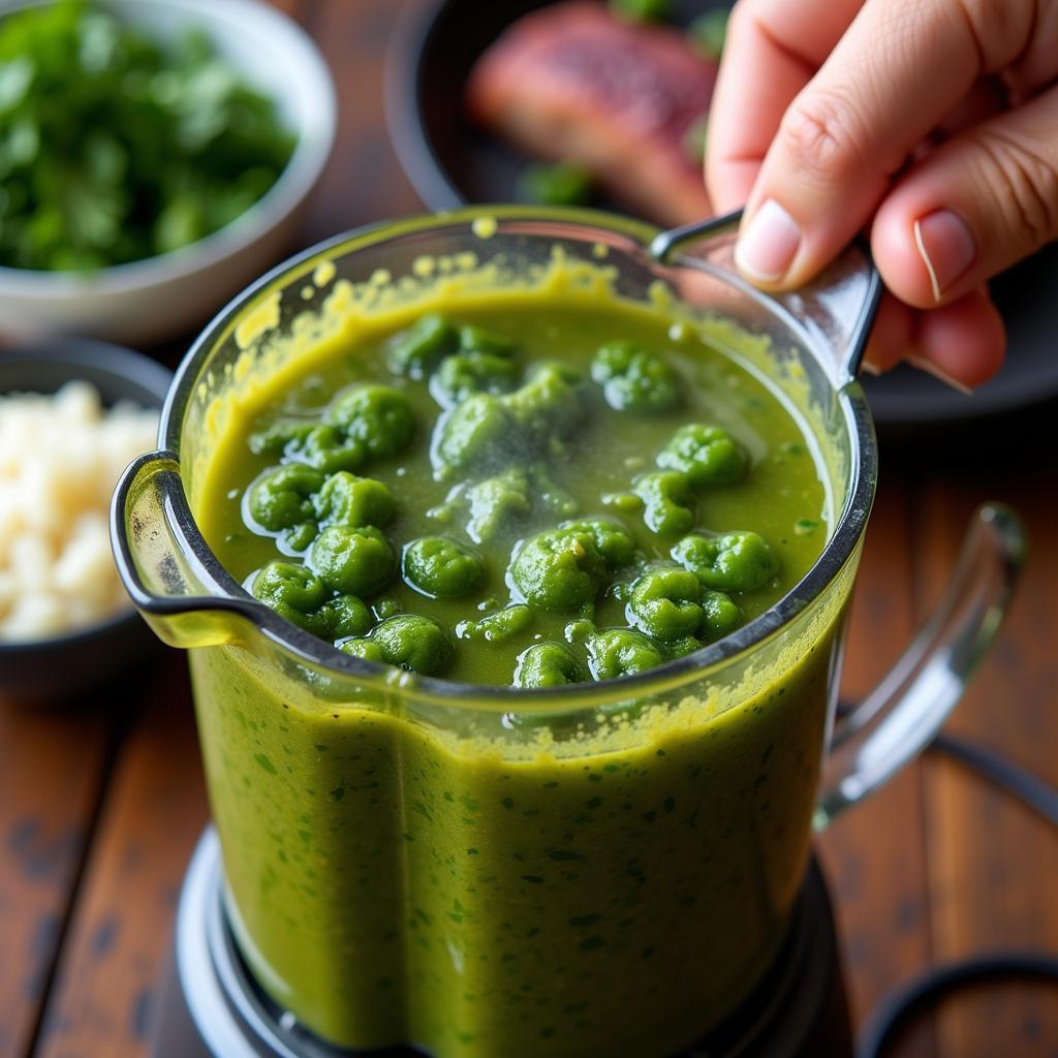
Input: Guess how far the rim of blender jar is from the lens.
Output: 369 millimeters
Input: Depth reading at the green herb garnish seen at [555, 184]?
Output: 760 millimeters
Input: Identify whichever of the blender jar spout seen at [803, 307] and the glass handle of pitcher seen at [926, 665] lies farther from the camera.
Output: the glass handle of pitcher
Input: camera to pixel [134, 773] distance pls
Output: 602 millimeters
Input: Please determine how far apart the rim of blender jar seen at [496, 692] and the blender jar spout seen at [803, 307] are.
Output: 114 millimeters
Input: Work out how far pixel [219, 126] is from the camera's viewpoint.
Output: 748 millimeters
